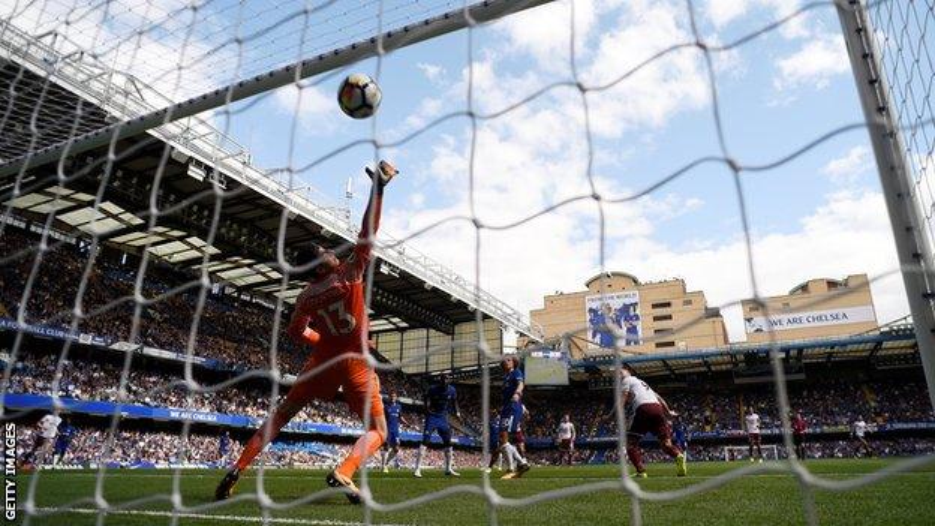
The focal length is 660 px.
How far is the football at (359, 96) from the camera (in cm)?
434.8
